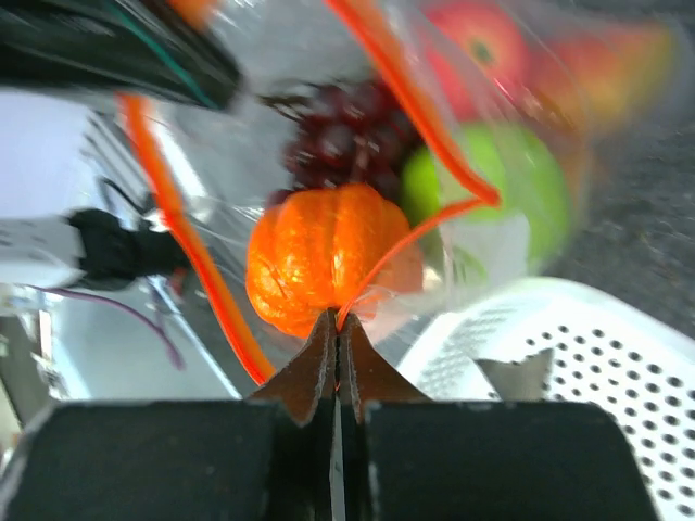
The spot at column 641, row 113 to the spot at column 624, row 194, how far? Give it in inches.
1.9 inches.
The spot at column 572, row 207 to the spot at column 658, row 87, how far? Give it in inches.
3.3 inches.
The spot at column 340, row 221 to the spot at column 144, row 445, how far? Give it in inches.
5.6 inches.
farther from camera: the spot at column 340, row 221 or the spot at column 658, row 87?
The spot at column 658, row 87.
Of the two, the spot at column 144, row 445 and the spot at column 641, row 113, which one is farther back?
The spot at column 641, row 113.
